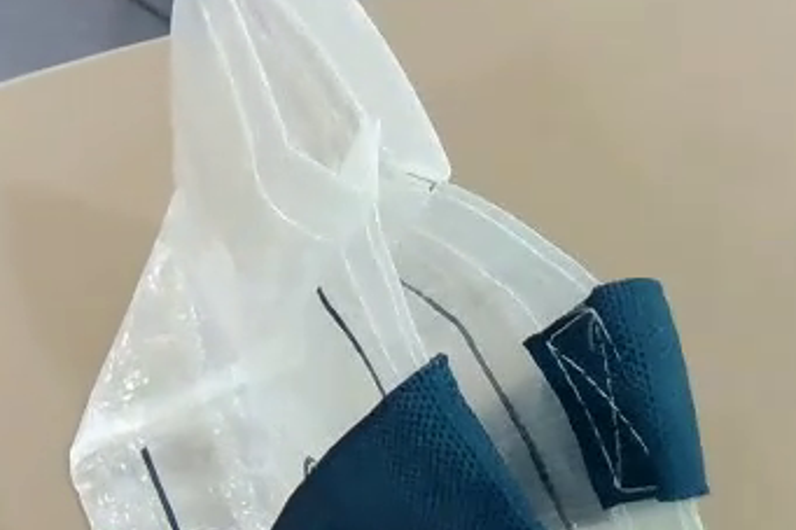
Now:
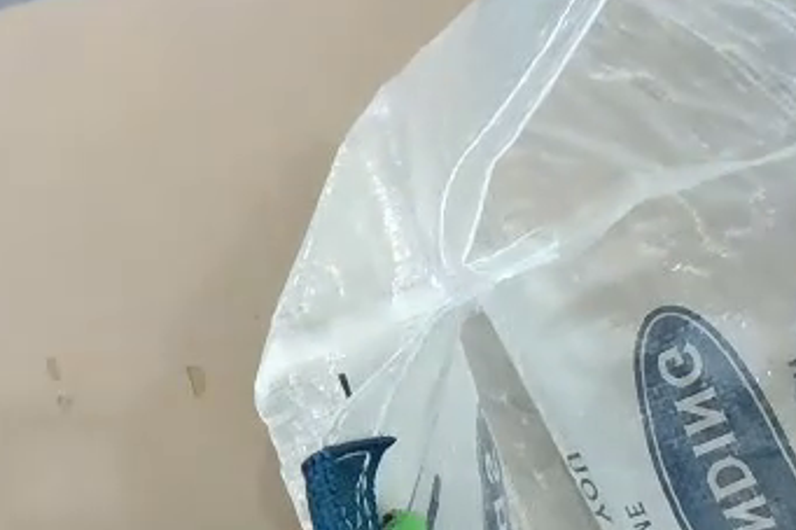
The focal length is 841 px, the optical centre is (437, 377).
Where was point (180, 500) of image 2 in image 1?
out of view
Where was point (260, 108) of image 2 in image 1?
out of view
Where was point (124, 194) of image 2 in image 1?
out of view
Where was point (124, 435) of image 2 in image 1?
out of view
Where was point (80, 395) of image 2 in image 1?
out of view
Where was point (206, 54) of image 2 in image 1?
out of view
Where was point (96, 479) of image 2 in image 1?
out of view
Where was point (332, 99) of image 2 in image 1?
out of view
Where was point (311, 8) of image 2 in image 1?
out of view
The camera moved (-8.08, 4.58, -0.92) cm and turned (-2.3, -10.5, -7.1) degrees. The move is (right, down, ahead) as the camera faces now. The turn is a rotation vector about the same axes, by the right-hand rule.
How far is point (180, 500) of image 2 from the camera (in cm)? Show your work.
Same point in image 1: out of view, so can't triangulate
Depth ≈ 32.6 cm
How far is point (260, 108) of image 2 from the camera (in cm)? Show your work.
Same point in image 1: out of view, so can't triangulate
Depth ≈ 35.5 cm
